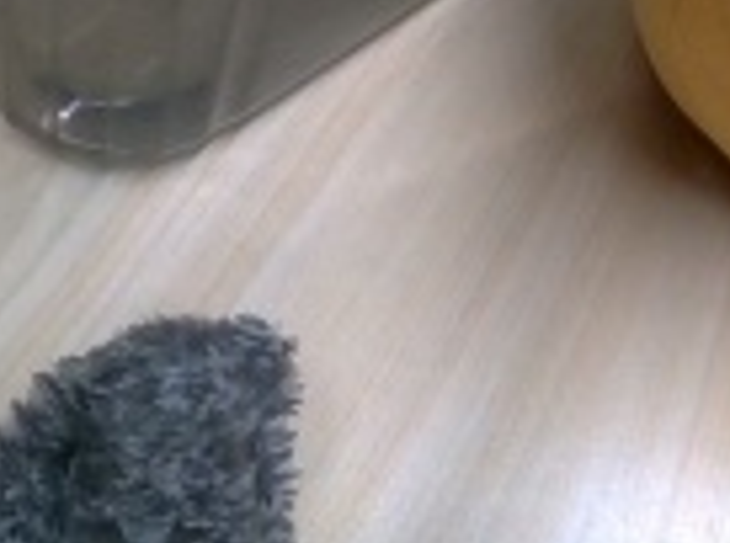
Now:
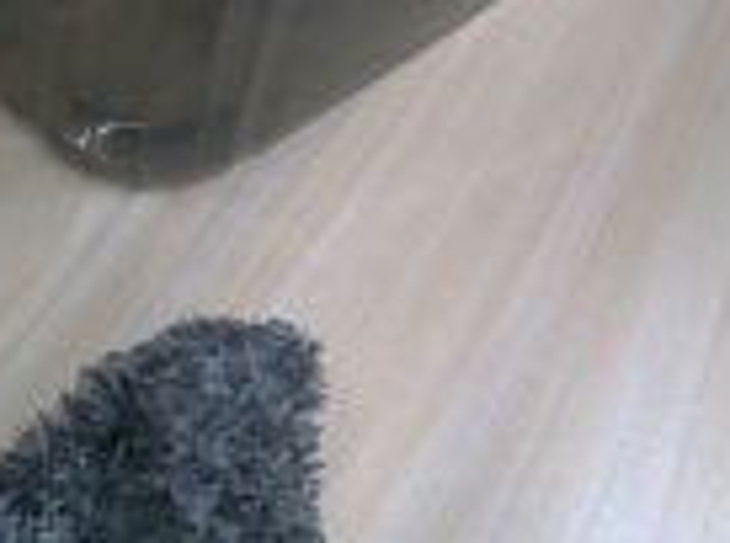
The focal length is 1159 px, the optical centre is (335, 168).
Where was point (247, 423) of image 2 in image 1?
[206, 442]
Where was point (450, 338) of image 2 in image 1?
[438, 327]
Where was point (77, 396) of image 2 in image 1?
[29, 405]
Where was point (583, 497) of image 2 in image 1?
[579, 500]
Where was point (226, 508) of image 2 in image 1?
out of view
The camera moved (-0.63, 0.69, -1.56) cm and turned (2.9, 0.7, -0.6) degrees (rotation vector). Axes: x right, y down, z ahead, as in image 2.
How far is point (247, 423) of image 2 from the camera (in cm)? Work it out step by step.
Match in image 1: (206, 442)
Lens distortion: small
Corrected for the turn = (206, 442) rotated by (-2.9, -0.7, 0.6) degrees = (187, 504)
Shift in y = 504 - 423 = 81 px
Pixels from centre = 504 - 168 = 336 px
Depth = (focal length * move down - pixels from centre * move ahead) / shift = (1159 * 0.69 - 336 * (-1.56)) / 81 = (799.71 - (-524.16)) / 81 = 1323.87 / 81 = 16.3 cm
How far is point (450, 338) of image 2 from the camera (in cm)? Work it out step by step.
Match in image 1: (438, 327)
Lens distortion: small
Corrected for the turn = (438, 327) rotated by (-2.9, -0.7, 0.6) degrees = (423, 388)
Shift in y = 388 - 338 = 50 px
Pixels from centre = 388 - 168 = 220 px
Depth = (focal length * move down - pixels from centre * move ahead) / shift = (1159 * 0.69 - 220 * (-1.56)) / 50 = (799.71 - (-343.2)) / 50 = 1142.91 / 50 = 22.9 cm
